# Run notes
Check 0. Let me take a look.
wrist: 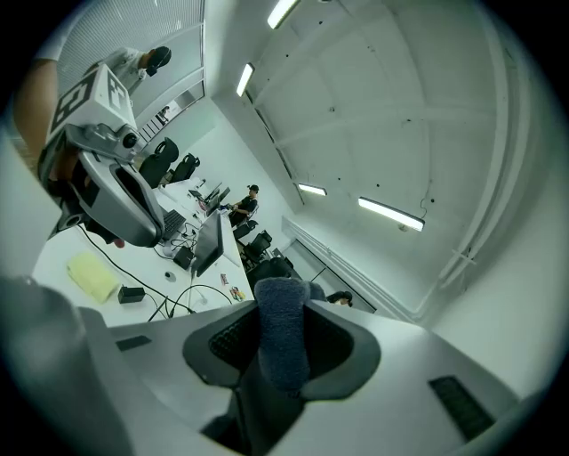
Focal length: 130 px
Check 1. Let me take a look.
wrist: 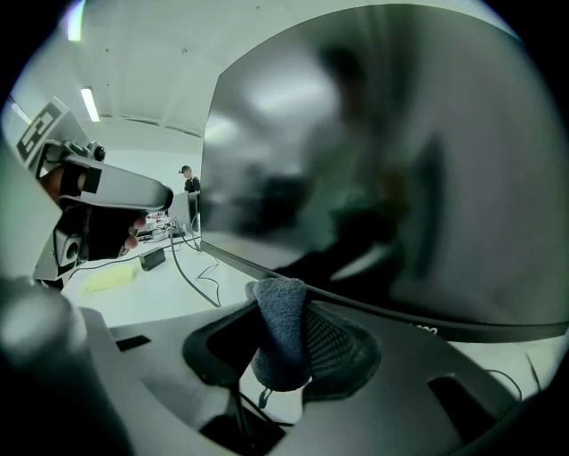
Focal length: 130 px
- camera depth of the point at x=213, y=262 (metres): 0.4
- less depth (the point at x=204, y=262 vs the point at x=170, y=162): point at x=204, y=262
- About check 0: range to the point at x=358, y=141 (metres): 1.9
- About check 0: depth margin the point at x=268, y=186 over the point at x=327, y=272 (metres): 1.0
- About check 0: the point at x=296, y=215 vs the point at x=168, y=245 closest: point at x=168, y=245
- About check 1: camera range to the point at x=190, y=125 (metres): 3.0
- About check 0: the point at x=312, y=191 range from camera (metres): 3.5
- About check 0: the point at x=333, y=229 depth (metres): 4.1
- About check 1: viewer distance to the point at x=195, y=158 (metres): 3.7
